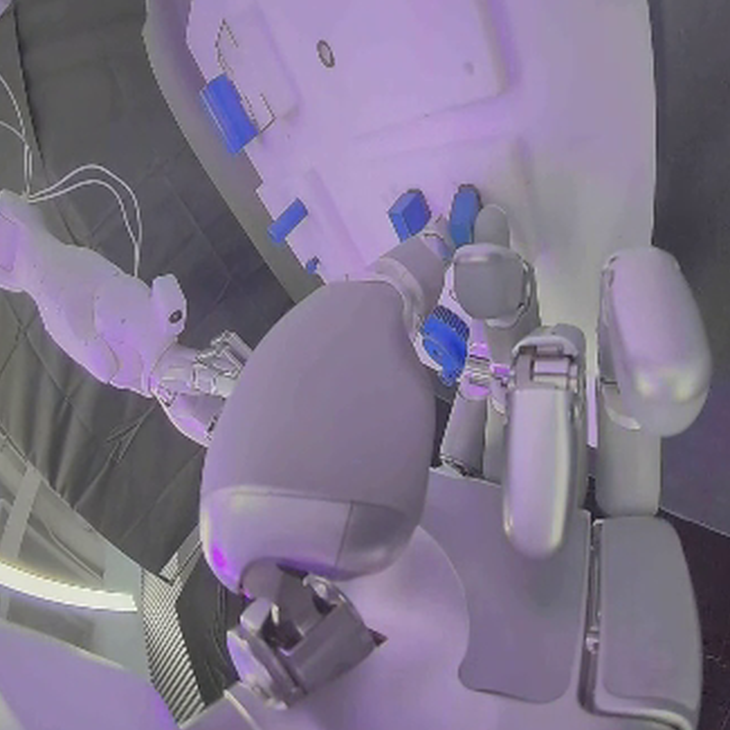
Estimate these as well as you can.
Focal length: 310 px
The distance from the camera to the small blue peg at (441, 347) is 23.5 centimetres.
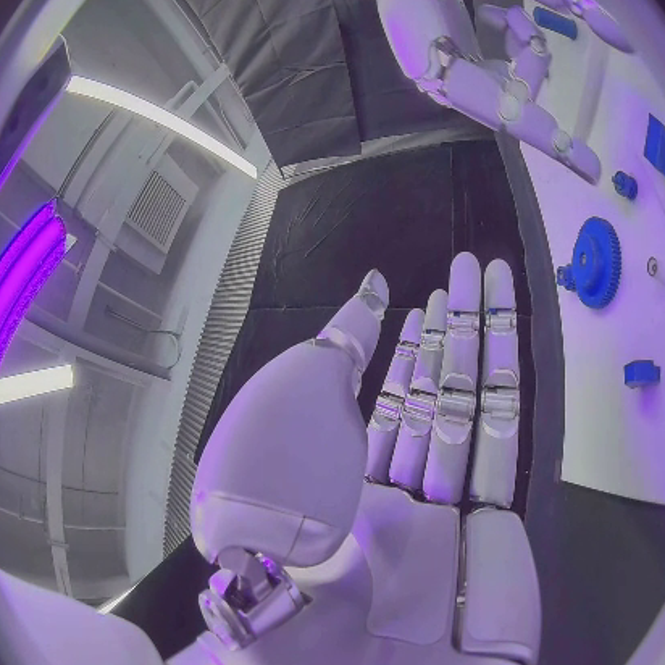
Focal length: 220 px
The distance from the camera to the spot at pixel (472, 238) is 65.1 centimetres.
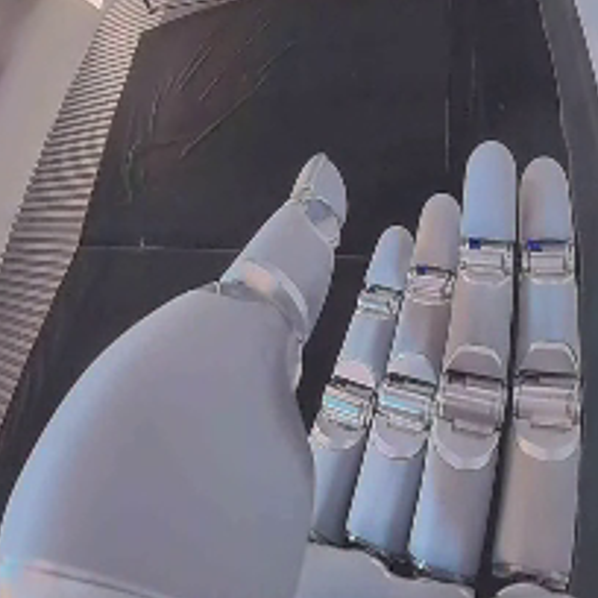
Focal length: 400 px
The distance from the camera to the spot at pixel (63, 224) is 119.8 centimetres.
